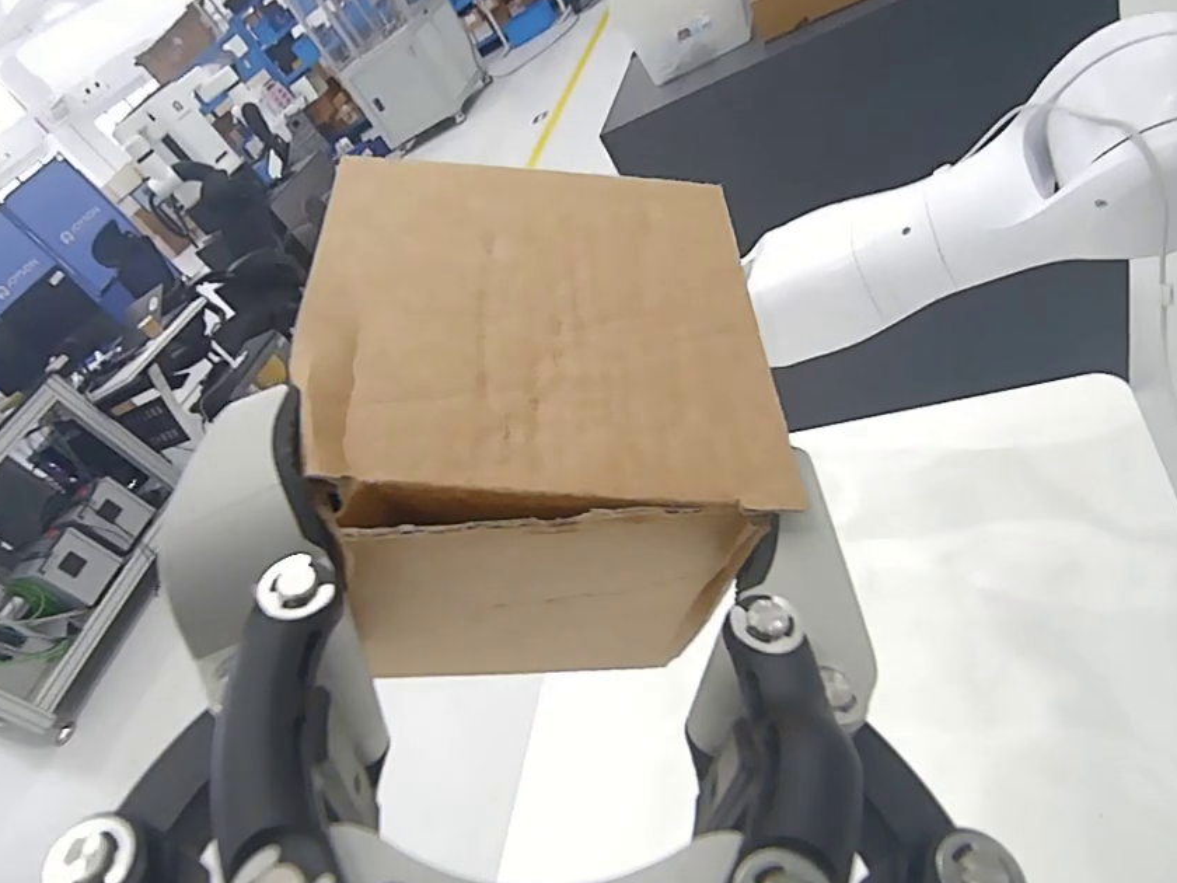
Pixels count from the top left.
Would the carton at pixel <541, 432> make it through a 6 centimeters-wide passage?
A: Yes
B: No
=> B
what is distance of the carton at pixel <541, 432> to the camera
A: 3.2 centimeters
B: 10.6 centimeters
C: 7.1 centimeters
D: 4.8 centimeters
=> B
